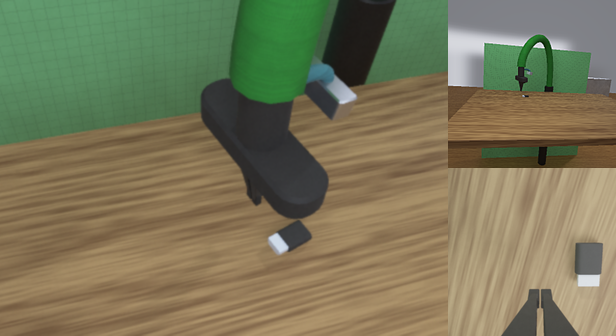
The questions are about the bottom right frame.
What's the distance from the claw tips to the plug? Give it in mm.
Answer: 55 mm
